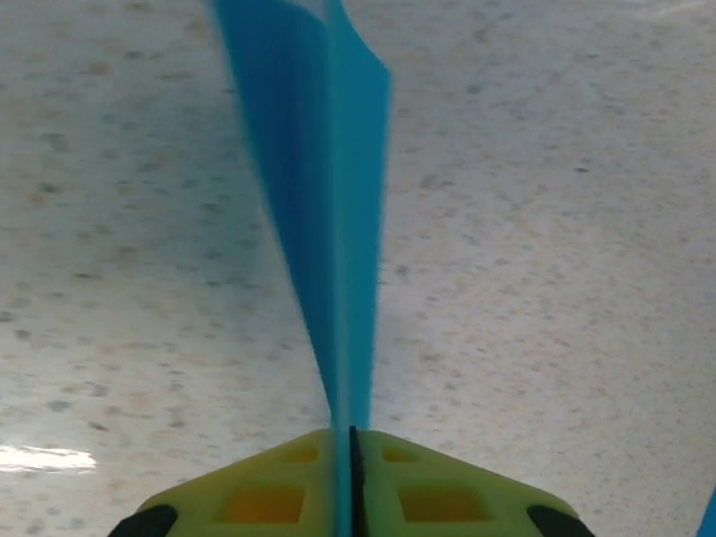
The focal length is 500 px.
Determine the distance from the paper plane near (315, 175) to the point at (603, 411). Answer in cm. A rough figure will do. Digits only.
22

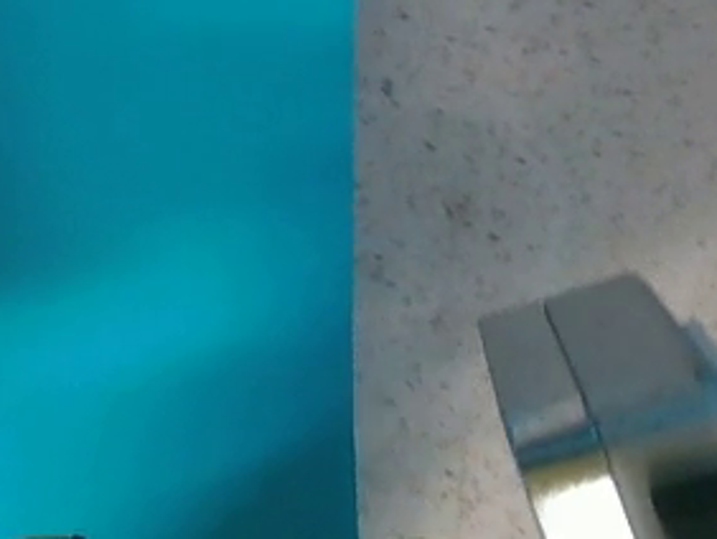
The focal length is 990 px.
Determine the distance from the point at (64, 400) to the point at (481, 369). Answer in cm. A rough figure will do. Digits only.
14

